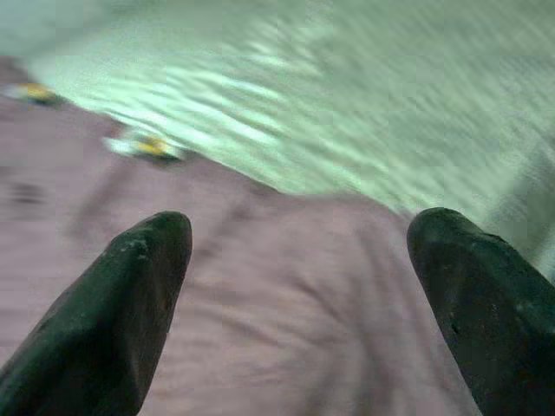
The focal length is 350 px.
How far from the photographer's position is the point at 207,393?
0.626 feet

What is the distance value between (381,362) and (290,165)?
19.9 cm

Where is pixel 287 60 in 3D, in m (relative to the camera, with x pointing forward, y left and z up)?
(0.519, -0.010, 0.218)

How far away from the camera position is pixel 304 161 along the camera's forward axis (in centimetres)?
33.9

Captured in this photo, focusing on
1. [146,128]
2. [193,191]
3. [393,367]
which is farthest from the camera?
[146,128]

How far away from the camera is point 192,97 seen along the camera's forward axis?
0.515 meters

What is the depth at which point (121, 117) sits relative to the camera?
531mm

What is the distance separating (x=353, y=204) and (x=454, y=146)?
10.6cm

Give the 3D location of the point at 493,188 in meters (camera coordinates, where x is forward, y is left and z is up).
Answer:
(0.261, -0.158, 0.015)

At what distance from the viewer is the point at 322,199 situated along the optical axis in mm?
295

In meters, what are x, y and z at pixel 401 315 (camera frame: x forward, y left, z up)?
(0.210, -0.072, -0.063)

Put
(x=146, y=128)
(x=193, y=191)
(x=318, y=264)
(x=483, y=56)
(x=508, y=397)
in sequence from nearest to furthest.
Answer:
(x=508, y=397)
(x=318, y=264)
(x=193, y=191)
(x=483, y=56)
(x=146, y=128)

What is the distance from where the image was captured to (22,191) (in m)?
0.391

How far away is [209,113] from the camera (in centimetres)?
46.6

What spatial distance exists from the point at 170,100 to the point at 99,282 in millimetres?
515

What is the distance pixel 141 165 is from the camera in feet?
1.234

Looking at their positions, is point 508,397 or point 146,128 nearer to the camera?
point 508,397

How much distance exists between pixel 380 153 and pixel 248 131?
15.9 cm

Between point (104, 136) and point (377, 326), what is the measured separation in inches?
15.37

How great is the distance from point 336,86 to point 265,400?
1.155 feet

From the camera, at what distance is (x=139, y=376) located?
0.228ft

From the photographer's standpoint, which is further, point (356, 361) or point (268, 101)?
point (268, 101)

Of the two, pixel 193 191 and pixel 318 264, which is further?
pixel 193 191
